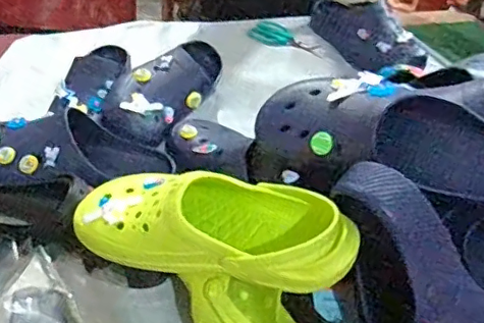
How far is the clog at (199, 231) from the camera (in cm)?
56.4
